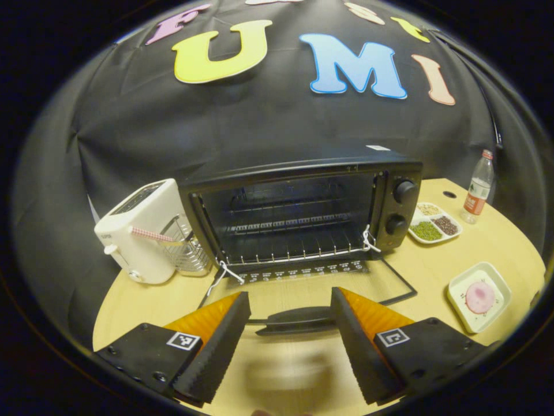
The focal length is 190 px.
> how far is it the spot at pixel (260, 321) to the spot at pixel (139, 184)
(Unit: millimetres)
About 640 mm
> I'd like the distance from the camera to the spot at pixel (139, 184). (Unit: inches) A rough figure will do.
About 21 in
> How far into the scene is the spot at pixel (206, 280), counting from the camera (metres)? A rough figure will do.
About 0.31 m
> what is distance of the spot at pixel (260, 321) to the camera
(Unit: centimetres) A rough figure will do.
About 21 cm
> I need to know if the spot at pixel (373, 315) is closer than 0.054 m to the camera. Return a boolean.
False
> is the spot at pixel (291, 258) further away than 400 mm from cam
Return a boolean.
False
